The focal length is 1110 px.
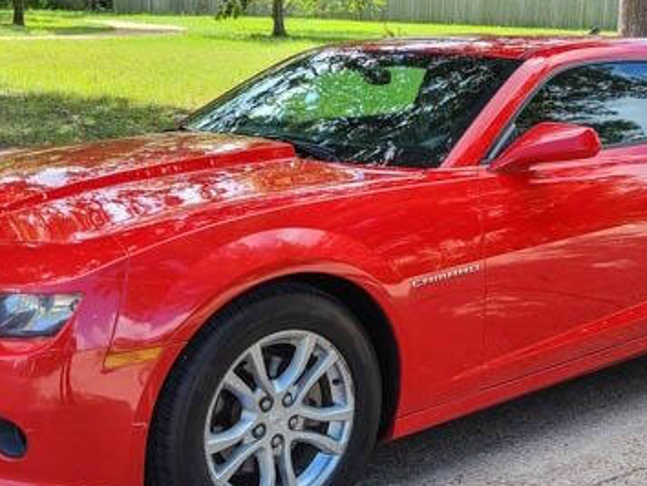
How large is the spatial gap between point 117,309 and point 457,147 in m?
1.45

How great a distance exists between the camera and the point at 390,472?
3.88m

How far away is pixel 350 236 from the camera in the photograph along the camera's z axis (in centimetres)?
333

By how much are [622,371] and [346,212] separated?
219 centimetres

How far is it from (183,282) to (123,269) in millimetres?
163

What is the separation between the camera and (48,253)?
2.97m

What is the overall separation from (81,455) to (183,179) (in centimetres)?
101

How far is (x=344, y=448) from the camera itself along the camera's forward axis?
3.38 meters

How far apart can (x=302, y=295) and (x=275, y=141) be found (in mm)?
1081

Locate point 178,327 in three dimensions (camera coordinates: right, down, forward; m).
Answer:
(-0.39, 0.23, 2.94)

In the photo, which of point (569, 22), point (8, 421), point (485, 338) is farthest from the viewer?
point (569, 22)

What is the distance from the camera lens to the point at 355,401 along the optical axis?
3.38 m

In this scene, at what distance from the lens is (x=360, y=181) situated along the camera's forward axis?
11.6 feet

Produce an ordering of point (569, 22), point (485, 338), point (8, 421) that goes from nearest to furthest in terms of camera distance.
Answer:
point (8, 421) < point (485, 338) < point (569, 22)

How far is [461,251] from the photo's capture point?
361 cm

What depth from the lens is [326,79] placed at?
460cm

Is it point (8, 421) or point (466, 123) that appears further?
point (466, 123)

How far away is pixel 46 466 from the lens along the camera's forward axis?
289 cm

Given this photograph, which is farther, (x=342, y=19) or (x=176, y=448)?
(x=342, y=19)

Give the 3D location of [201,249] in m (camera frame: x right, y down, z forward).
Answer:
(-0.33, 0.02, 3.03)

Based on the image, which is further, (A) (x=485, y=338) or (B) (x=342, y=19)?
(B) (x=342, y=19)

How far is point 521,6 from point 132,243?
144 ft

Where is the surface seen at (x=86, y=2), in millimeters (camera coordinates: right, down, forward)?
(-12553, -12754, 58753)
